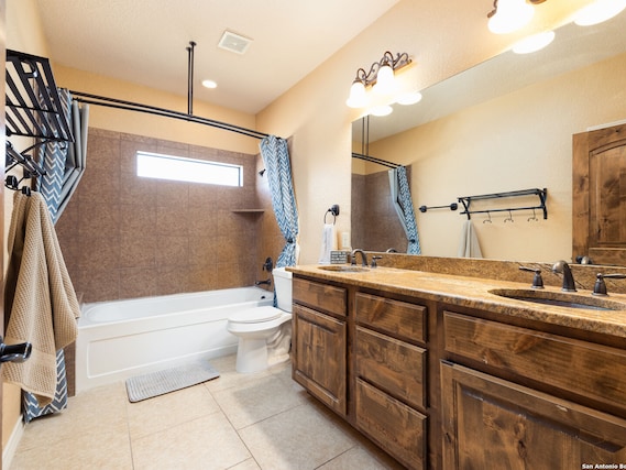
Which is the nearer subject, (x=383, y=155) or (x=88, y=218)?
(x=383, y=155)

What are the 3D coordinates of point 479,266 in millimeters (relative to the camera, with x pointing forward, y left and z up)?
(1527, -911, -174)

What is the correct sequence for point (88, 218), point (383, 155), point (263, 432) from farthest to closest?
point (88, 218) > point (383, 155) > point (263, 432)

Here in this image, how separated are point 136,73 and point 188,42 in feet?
2.76

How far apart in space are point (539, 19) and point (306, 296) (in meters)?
1.89

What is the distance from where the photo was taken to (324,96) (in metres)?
2.64

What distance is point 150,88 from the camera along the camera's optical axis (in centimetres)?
314

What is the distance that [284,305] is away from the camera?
8.90 ft

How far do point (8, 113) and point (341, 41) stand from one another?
2173 mm

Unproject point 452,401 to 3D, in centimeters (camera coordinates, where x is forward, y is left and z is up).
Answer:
(102, -51, -60)

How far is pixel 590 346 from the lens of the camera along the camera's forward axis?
722 mm

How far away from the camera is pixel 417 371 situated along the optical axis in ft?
3.75

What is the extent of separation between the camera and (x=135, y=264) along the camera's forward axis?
9.97 ft

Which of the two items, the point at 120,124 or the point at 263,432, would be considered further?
the point at 120,124

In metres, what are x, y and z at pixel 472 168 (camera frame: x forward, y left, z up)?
(1.60, -0.92, 0.38)

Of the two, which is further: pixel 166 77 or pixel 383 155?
pixel 166 77

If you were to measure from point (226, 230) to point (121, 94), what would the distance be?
1.73 meters

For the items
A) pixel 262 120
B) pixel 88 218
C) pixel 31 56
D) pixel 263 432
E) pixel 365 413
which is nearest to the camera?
pixel 31 56

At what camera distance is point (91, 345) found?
217 centimetres

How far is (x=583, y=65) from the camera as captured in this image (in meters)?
1.20

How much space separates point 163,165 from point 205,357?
2.09 meters

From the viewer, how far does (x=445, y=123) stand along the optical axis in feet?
5.70

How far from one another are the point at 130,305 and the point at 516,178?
337cm
